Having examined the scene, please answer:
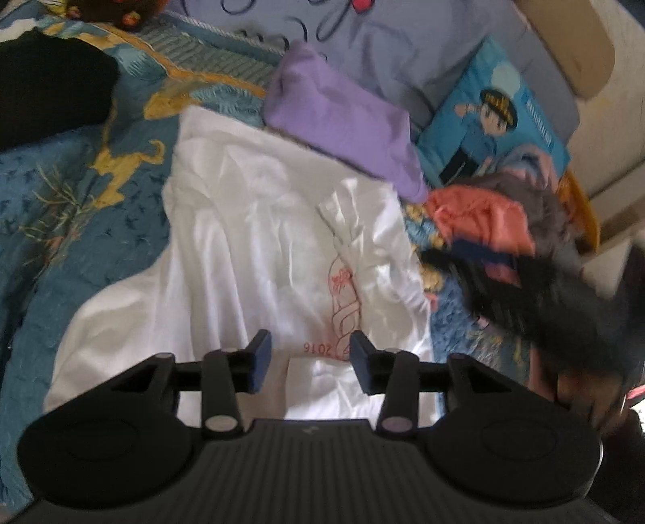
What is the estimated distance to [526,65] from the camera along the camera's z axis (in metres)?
0.441

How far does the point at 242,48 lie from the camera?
437mm

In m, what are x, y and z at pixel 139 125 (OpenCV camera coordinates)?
(-0.210, -0.168, 0.296)

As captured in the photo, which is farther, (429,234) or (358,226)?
(429,234)

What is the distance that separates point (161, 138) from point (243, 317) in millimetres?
218

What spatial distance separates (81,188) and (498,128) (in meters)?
0.686

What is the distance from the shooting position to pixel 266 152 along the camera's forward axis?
30.8 cm

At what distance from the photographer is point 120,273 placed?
196mm

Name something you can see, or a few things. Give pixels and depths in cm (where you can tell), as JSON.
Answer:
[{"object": "cartoon cushion", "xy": [492, 117], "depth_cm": 46.2}, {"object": "crumpled white T-shirt", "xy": [250, 250], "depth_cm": 23.7}, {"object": "blue quilt", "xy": [53, 226]}]

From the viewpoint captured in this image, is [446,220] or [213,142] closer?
[213,142]

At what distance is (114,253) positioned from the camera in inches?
7.88

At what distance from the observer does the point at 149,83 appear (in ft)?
1.038

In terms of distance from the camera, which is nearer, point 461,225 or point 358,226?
point 358,226

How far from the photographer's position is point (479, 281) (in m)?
0.160

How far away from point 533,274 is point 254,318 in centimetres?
19.4

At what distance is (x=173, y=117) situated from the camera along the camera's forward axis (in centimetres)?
30.0

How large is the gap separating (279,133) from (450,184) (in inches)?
13.80

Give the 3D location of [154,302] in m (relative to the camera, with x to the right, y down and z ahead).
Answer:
(-0.098, 0.025, 0.169)
